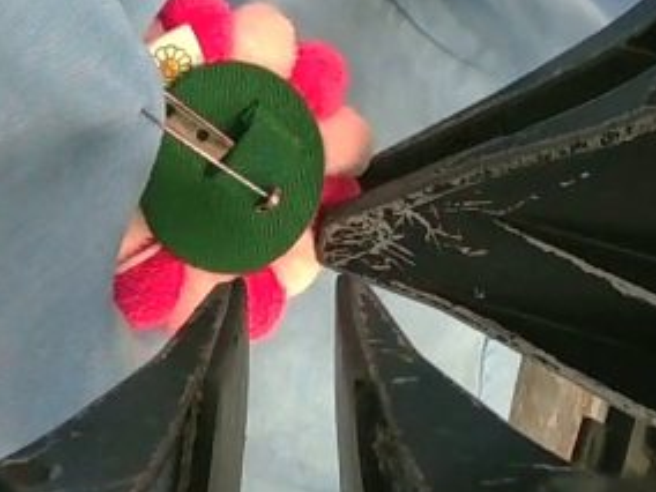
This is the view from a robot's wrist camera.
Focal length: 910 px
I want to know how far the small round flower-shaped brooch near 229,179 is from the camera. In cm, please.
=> 17.0 cm
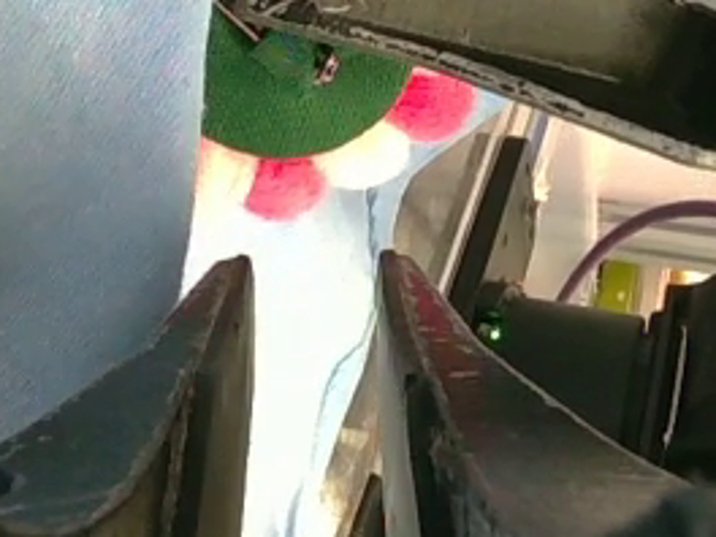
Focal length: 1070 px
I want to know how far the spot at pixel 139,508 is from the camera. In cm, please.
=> 7.2 cm
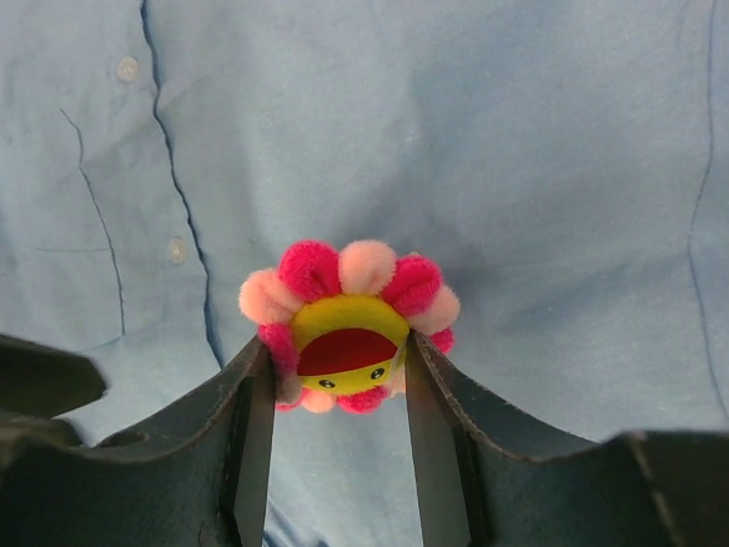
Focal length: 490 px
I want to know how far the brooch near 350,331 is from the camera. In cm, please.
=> 13.4 cm
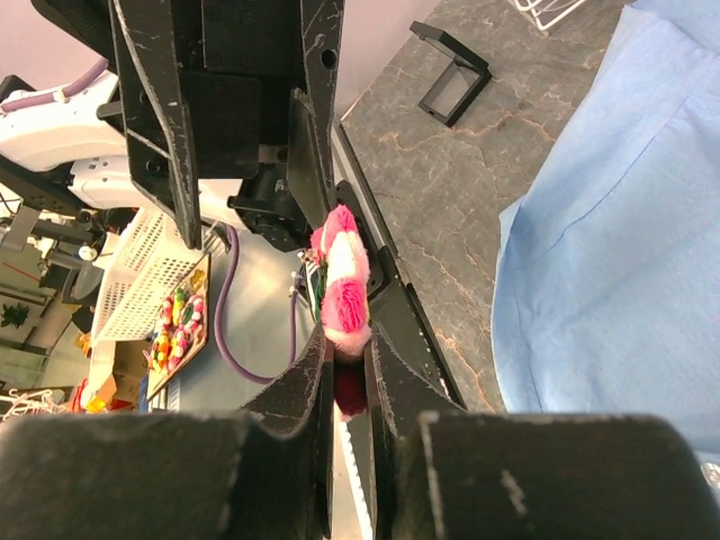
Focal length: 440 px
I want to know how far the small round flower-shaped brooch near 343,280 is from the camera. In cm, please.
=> 12.2 cm
